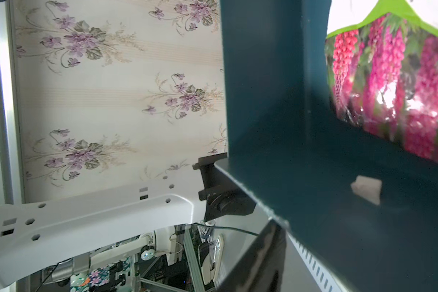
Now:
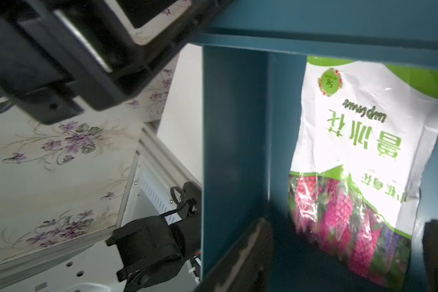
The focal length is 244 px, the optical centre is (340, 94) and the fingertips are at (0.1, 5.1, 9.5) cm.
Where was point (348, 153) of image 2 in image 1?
out of view
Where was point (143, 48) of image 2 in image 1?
out of view
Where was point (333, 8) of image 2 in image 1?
out of view
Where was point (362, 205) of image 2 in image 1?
[420, 36]
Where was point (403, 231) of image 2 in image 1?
out of view
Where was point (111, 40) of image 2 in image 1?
out of view
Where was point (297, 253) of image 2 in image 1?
[336, 141]
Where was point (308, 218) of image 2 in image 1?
[350, 93]
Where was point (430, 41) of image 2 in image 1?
out of view
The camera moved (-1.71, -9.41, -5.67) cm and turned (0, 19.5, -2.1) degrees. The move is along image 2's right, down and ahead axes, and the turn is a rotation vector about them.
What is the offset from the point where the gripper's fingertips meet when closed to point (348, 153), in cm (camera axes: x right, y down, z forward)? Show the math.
In image 1: out of view, so can't triangulate
Estimated depth ≈ 17.1 cm
Right of the camera ≈ 0.6 cm
Down from the camera ≈ 3.9 cm
Offset = (right, down, depth) − fingertips = (0.6, 3.9, 17.1) − (0.1, 5.1, 9.5) = (0.5, -1.2, 7.6) cm
Would closing now pinch that exact spot? no
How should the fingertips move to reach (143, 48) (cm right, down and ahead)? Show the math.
In image 1: out of view, so can't triangulate
Estimated depth ≈ 12.0 cm
Right of the camera ≈ -9.7 cm
Down from the camera ≈ -2.1 cm
Offset = (right, down, depth) − fingertips = (-9.7, -2.1, 12.0) − (0.1, 5.1, 9.5) = (-9.8, -7.2, 2.5) cm
Would closing now pinch that exact spot? no
